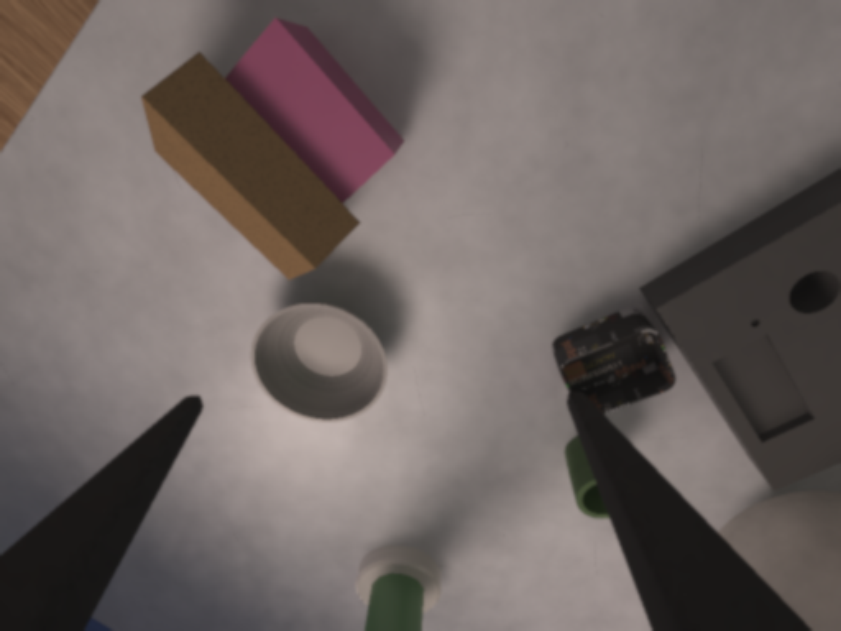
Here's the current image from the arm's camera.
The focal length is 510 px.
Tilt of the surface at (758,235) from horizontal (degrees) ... 90
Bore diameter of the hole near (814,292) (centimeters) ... 3.2
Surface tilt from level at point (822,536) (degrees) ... 79
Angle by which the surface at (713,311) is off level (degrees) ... 0
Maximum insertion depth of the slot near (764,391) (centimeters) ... 0.8
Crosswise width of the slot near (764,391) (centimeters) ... 4.1
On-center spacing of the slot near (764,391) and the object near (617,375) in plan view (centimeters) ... 10.9
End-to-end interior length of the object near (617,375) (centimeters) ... 7.2
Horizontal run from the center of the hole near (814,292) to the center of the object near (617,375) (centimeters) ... 13.8
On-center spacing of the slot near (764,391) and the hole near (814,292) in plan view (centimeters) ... 8.1
